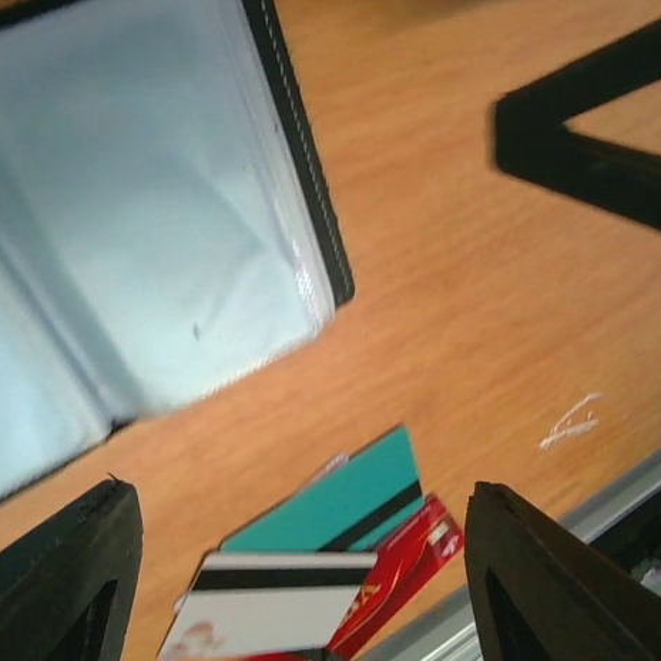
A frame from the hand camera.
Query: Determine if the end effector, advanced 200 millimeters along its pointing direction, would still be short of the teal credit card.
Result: No
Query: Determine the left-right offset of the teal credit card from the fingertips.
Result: Right by 17 millimeters
